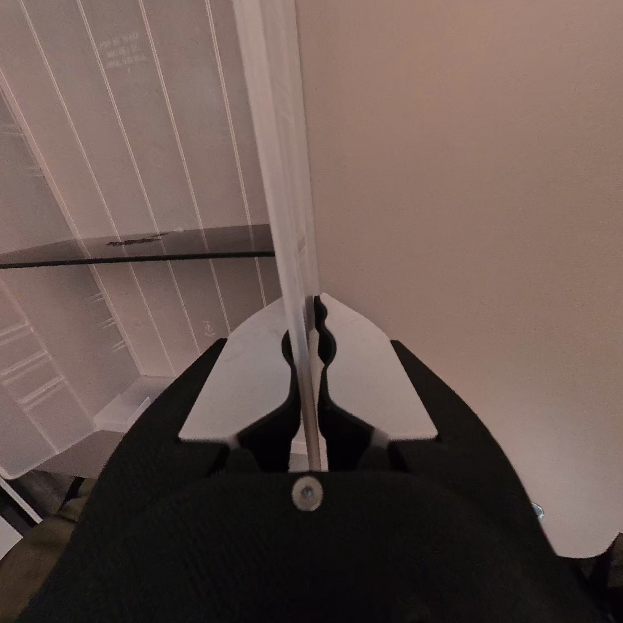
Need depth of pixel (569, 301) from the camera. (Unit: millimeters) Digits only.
153
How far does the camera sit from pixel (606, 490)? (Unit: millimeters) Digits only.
210
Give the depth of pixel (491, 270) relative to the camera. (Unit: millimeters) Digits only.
154
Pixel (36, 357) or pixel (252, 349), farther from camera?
pixel (36, 357)
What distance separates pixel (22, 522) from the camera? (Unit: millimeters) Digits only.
1672
